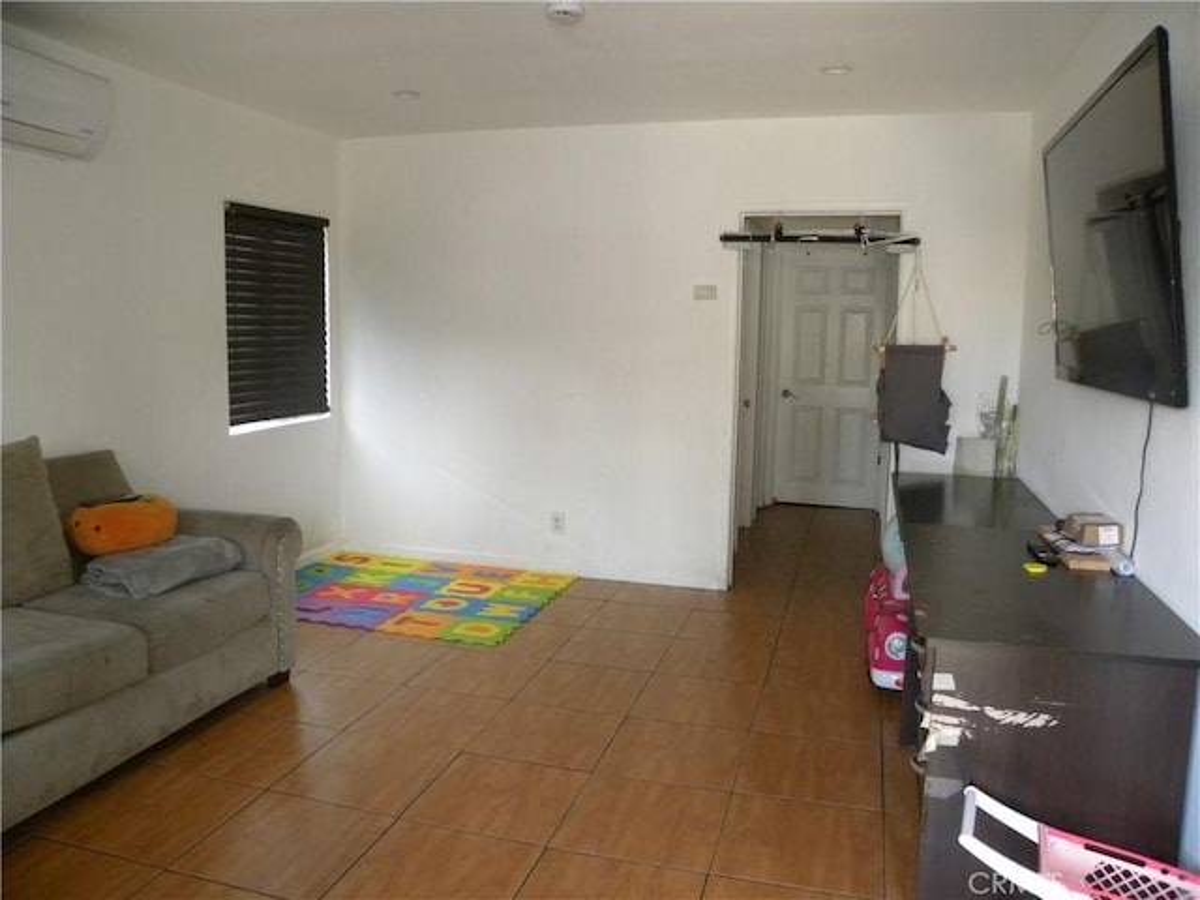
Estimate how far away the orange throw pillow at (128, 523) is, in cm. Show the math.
Edges: (66, 534), (178, 515)
True size ~ 40.6 cm
Size in pixels = sqrt((178 - 66)**2 + (534 - 515)**2) = 114 px
Focal length ~ 920 px
Depth = focal length * true size / size in pixels = 920 * 40.6 / 114 = 327.6 cm
